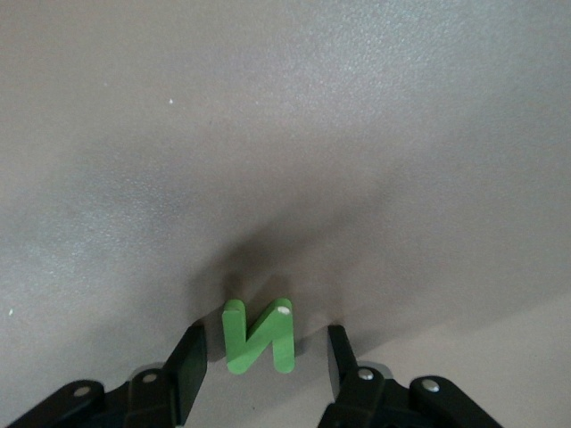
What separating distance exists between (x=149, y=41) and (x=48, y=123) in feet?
0.164

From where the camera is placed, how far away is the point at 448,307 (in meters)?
0.146

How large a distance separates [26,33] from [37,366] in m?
0.140

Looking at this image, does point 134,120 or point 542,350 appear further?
point 542,350

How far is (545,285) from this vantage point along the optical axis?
14.3 cm

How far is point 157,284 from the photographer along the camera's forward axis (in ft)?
0.477

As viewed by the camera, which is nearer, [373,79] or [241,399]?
[373,79]

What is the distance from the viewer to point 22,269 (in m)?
0.144

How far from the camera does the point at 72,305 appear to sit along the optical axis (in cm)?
14.8

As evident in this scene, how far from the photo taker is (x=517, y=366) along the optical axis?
0.502ft

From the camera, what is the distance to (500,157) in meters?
0.130

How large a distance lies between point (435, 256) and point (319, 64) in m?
0.088

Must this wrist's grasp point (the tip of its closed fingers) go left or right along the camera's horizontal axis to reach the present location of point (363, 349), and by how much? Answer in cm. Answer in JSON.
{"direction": "right", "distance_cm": 4.4}

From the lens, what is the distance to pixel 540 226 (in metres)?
0.137

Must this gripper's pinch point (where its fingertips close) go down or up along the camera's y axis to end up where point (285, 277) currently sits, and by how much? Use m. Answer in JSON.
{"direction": "up", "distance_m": 0.034}

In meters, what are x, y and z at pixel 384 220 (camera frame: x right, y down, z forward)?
(0.039, 0.002, 0.137)

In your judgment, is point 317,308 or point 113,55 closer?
point 113,55

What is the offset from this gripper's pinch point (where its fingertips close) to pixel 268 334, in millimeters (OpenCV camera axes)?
(3, -10, -21)

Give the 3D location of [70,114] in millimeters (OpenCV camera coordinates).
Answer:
(-81, -38, 128)

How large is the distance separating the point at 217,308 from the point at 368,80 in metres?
0.109

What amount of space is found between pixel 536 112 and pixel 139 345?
0.186 m

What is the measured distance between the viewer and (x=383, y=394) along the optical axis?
0.345ft

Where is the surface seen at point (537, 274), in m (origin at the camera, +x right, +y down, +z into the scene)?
(0.104, 0.024, 0.142)

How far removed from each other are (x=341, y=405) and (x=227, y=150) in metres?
0.093

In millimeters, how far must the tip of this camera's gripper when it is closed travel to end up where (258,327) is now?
25
